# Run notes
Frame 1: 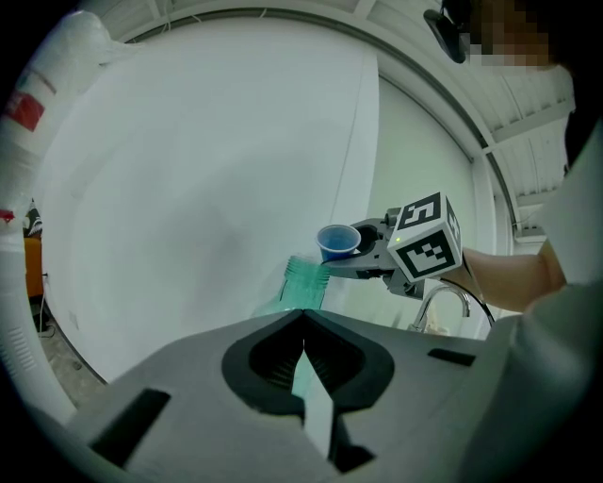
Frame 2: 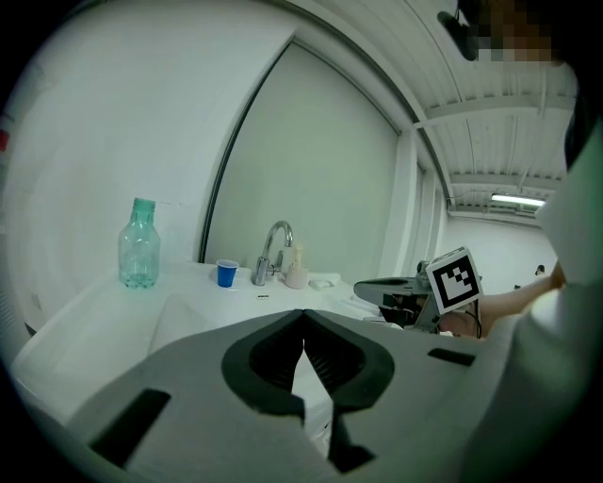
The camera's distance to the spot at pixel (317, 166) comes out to 81 cm.
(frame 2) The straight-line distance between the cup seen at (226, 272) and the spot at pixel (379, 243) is 136 cm.
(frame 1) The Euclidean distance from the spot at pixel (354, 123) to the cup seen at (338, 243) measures 41 cm.
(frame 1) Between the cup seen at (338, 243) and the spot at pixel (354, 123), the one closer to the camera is the cup seen at (338, 243).
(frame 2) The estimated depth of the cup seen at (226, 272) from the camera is 42 cm.
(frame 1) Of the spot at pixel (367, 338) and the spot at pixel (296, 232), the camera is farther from the spot at pixel (296, 232).
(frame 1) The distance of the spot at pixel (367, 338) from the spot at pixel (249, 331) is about 7 cm.
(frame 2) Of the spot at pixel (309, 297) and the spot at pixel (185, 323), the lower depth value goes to the spot at pixel (185, 323).
